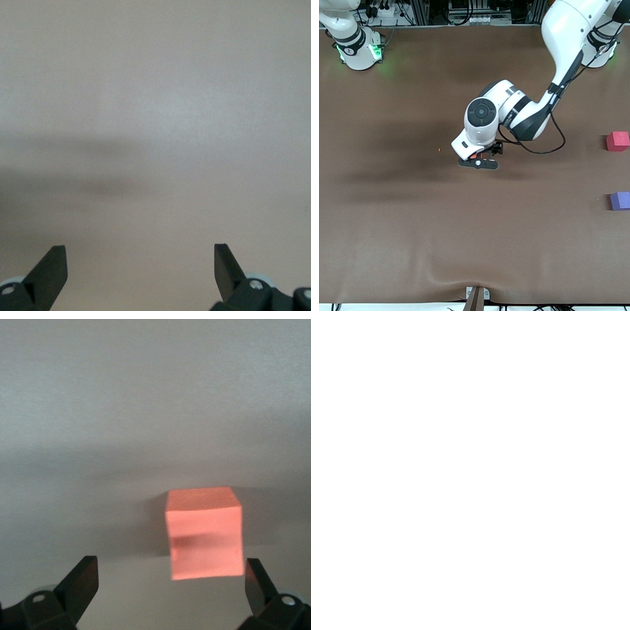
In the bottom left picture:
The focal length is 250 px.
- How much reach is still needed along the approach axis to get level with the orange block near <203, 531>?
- 0.027 metres.
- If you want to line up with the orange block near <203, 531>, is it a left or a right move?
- Right.
